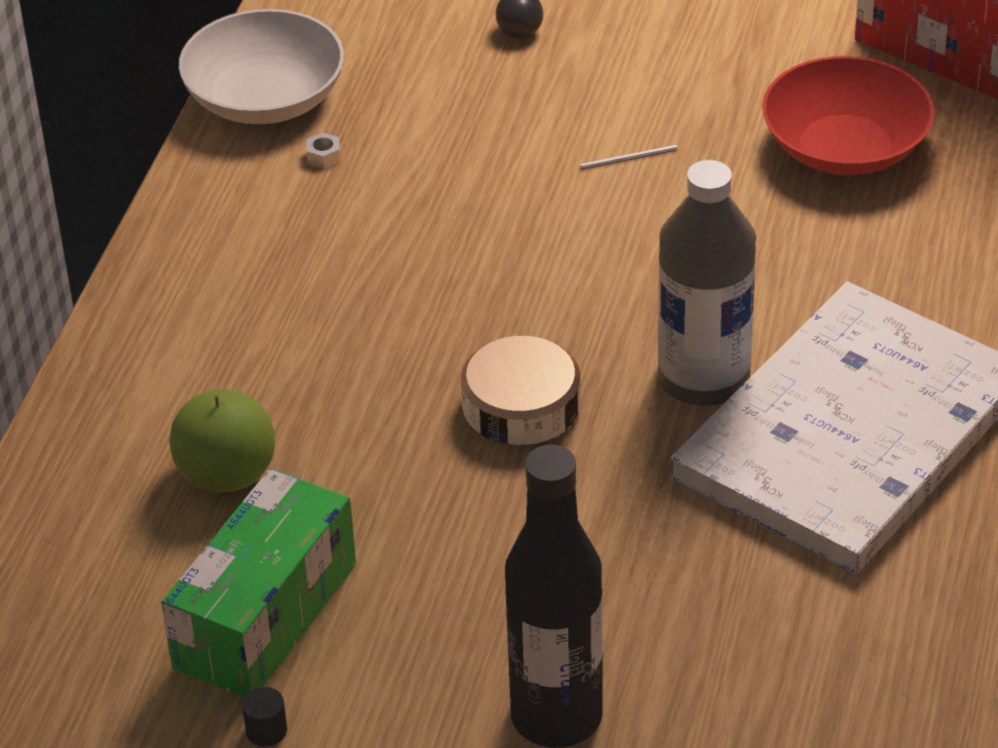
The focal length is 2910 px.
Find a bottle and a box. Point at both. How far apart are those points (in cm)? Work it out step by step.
Bottle: pixel (554, 611), depth: about 177.6 cm
Box: pixel (259, 583), depth: about 188.6 cm
Gap across the image: about 18.9 cm
Depth gap = 188.6 - 177.6 = 11.0 cm
Straight-line distance = sqrt(gap across the image^2 + depth gap^2) = sqrt(18.9^2 + 11.0^2) = 21.9 cm
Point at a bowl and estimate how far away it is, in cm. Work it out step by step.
Location: (261, 65)
Edges: (179, 66), (341, 66)
Size in pixels = 341 - 179 = 162 px
Actual size: about 13.0 cm
Depth = focal length * actual size / size in pixels = 2910 * 13.0 / 162 = 233.5 cm
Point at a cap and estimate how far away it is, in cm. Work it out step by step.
Location: (264, 716)
Edges: (244, 719), (284, 714)
Size in pixels = sqrt((284 - 244)^2 + (719 - 714)^2) = 40 px
Actual size: about 2.6 cm
Depth = focal length * actual size / size in pixels = 2910 * 2.6 / 40 = 189.2 cm
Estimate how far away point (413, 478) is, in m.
2.045
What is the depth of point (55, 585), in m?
1.981
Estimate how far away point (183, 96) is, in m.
3.810
